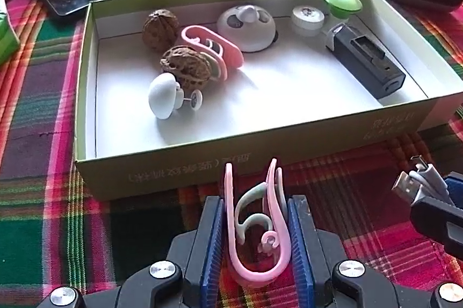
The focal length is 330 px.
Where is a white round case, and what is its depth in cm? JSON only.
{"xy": [308, 20], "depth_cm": 24.7}
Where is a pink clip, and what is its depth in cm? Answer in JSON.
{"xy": [255, 267], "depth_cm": 11.3}
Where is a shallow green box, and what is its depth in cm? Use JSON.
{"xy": [253, 165], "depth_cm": 16.7}
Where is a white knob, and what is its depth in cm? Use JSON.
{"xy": [167, 95], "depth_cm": 17.6}
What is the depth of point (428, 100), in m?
0.18
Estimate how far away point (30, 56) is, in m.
0.22
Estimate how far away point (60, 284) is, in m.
0.12
